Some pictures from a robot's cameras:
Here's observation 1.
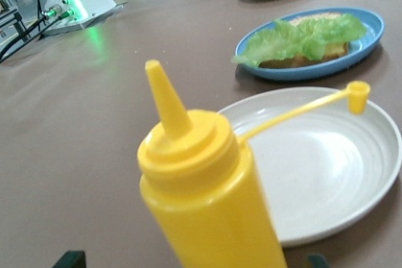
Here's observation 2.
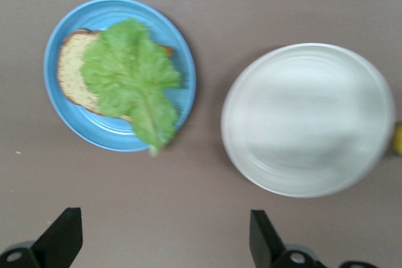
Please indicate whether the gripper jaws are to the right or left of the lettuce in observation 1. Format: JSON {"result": "left"}
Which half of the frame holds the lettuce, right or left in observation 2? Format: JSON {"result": "left"}
